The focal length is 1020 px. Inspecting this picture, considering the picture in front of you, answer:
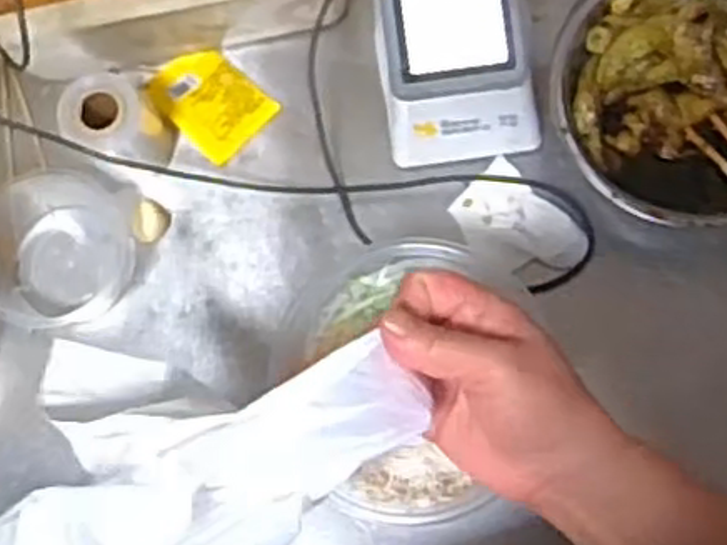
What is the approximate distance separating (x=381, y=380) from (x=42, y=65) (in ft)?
1.366

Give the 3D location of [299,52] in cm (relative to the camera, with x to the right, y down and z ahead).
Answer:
(-4.2, -15.0, 72.6)

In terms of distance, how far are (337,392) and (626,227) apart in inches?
12.08

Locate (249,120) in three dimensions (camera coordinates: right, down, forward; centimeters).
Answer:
(-7.7, -10.3, 72.9)

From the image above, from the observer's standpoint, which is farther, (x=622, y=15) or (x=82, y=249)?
(x=82, y=249)

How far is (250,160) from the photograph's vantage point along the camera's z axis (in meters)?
0.725

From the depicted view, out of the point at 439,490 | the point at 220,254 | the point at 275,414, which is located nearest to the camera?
the point at 275,414

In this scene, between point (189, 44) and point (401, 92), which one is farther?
point (189, 44)

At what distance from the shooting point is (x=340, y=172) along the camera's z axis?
712 millimetres

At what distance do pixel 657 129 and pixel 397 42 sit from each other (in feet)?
0.603

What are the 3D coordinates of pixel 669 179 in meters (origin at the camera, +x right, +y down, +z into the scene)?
(0.204, -0.063, 0.674)

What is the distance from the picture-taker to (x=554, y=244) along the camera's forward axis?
67.7cm

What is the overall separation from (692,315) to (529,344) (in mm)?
266

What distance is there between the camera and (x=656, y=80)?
2.221 feet

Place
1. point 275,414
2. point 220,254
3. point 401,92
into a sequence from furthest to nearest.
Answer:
point 220,254 > point 401,92 > point 275,414

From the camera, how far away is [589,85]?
26.25 inches

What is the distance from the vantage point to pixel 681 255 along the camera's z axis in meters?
0.661

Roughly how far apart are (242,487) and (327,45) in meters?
0.353

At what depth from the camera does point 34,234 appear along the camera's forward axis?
2.403 ft

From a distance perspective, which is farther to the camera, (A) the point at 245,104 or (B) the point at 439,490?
(A) the point at 245,104

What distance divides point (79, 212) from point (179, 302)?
99mm

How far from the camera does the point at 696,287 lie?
2.166 ft

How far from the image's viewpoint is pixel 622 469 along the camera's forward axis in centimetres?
44.1
